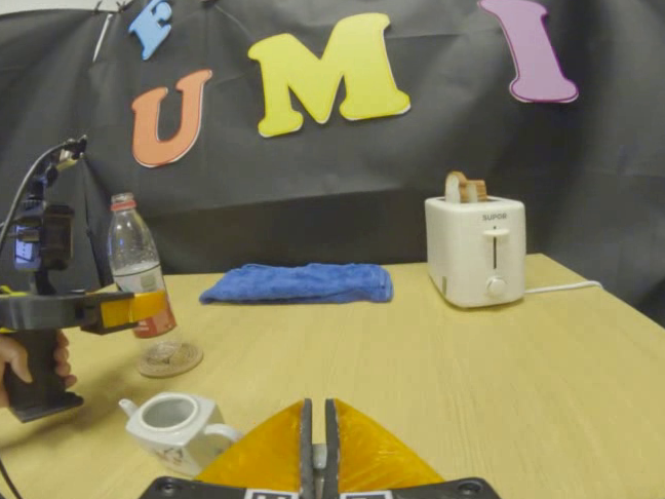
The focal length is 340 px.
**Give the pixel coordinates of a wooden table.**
(485, 386)

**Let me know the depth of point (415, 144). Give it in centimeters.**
Around 61.5 centimetres

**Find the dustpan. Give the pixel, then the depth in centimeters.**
No dustpan in view, so I can't say.

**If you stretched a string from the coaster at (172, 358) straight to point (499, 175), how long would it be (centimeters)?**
Around 66.5 centimetres

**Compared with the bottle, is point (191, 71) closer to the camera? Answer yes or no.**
No

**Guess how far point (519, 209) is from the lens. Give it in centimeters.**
Around 39.8 centimetres

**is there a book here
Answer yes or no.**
No

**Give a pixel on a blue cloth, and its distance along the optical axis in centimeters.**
(298, 282), 59.9 centimetres

